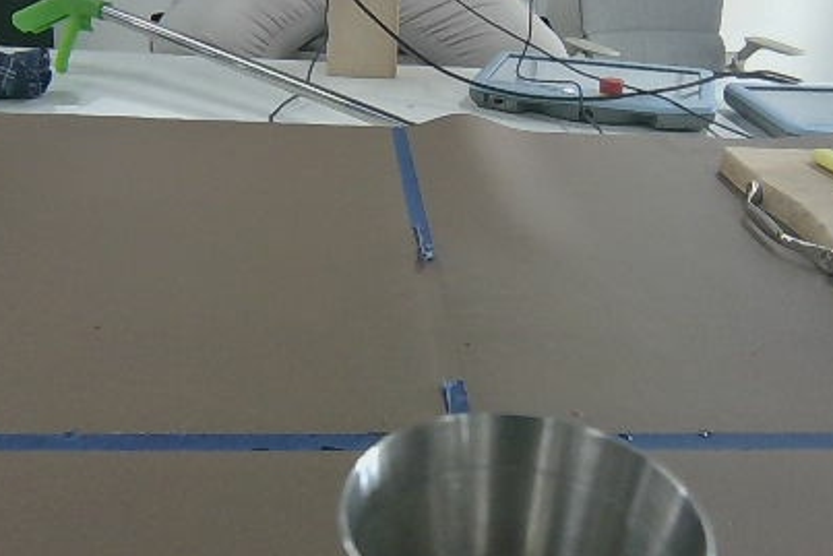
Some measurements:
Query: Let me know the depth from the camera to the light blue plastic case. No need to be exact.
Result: 114 cm
